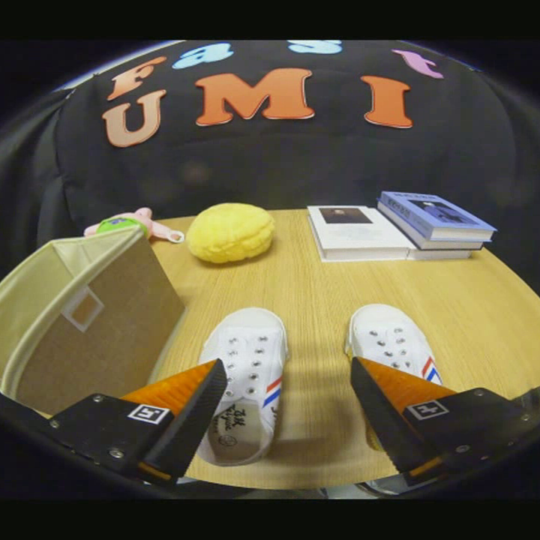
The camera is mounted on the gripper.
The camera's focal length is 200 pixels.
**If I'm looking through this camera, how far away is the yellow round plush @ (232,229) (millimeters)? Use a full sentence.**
From where the picture was taken, the yellow round plush @ (232,229) is about 287 millimeters away.

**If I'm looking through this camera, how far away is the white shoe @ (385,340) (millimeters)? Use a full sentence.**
From where the picture was taken, the white shoe @ (385,340) is about 155 millimeters away.

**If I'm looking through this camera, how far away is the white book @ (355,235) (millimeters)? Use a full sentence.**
From where the picture was taken, the white book @ (355,235) is about 341 millimeters away.

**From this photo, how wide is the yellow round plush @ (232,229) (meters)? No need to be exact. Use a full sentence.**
The width across the yellow round plush @ (232,229) works out to 0.09 meters.

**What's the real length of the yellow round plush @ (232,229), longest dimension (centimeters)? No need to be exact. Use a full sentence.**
End to end, the yellow round plush @ (232,229) spans about 13 centimeters.

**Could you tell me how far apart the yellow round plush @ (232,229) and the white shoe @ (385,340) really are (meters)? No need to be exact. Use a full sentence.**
A straight line from the yellow round plush @ (232,229) to the white shoe @ (385,340) would be 0.24 meters long.

